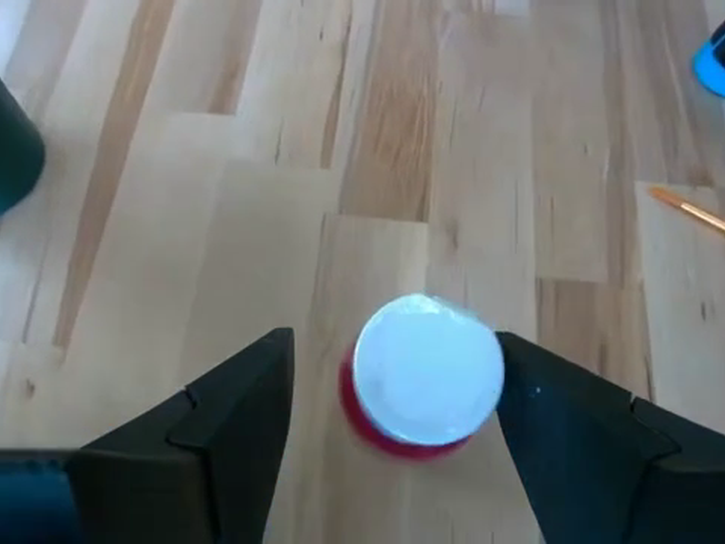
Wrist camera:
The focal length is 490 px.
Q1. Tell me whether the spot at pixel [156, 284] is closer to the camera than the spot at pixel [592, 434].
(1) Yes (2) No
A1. 2

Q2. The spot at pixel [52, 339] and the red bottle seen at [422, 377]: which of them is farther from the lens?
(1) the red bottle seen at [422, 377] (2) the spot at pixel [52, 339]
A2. 2

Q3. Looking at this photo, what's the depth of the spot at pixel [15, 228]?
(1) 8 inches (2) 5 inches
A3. 1

